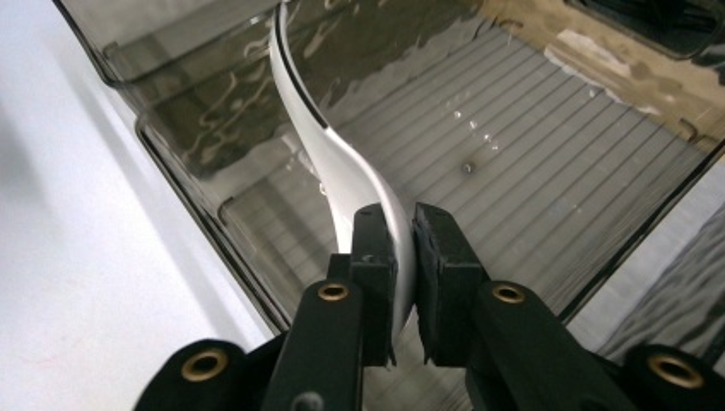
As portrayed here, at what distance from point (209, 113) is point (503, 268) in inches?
6.62

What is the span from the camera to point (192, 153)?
0.649 feet

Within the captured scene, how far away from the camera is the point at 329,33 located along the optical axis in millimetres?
200

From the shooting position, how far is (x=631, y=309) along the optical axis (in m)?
0.172

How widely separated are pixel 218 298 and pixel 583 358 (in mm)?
170

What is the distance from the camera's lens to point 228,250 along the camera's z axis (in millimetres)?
198

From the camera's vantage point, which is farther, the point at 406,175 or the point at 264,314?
the point at 406,175

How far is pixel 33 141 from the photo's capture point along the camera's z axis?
0.242 meters

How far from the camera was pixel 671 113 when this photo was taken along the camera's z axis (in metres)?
0.224

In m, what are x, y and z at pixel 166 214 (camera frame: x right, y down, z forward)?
(-0.111, 0.005, 0.211)

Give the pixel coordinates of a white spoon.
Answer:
[337, 161]

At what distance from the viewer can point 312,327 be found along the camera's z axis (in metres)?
0.061

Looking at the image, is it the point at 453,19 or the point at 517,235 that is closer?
the point at 517,235

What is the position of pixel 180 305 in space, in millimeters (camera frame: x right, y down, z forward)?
(-91, 50, 186)

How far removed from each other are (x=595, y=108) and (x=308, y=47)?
18.3cm

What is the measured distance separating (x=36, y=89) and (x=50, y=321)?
17.7 cm

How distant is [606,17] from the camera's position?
233mm

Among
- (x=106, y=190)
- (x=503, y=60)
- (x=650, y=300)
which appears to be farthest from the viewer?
(x=503, y=60)
